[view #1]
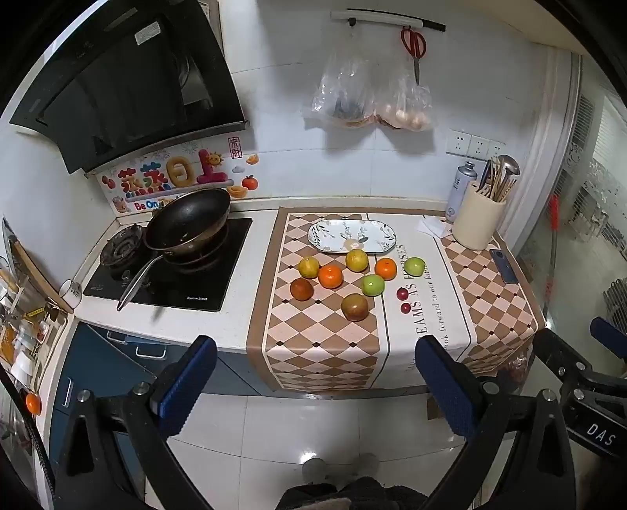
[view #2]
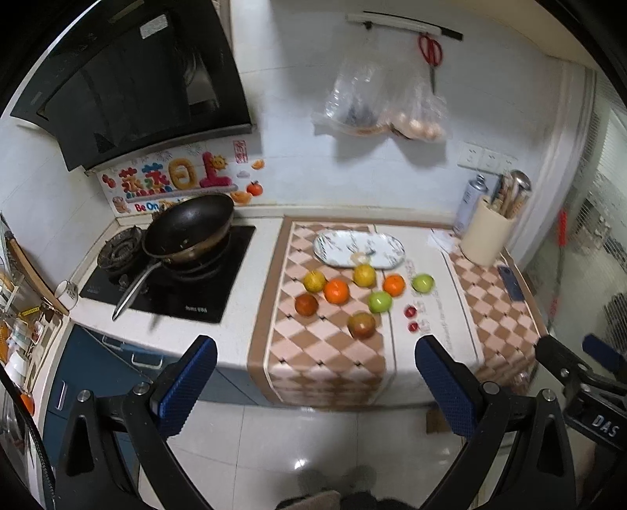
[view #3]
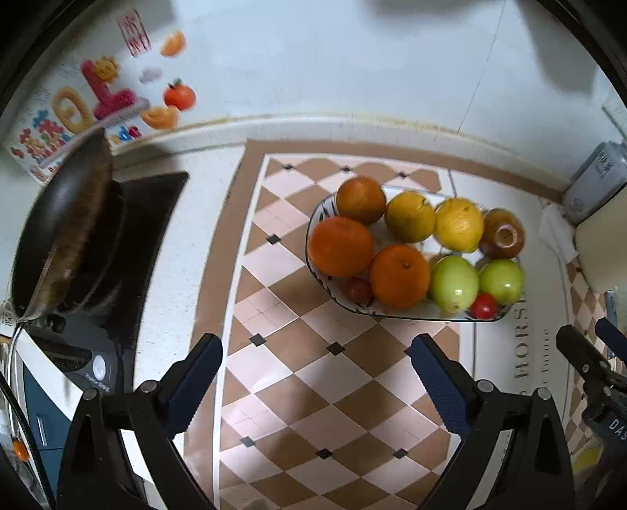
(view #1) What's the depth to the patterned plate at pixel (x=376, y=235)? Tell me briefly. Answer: 759 millimetres from the camera.
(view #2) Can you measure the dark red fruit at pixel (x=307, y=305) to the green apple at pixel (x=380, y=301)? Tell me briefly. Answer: 177 millimetres
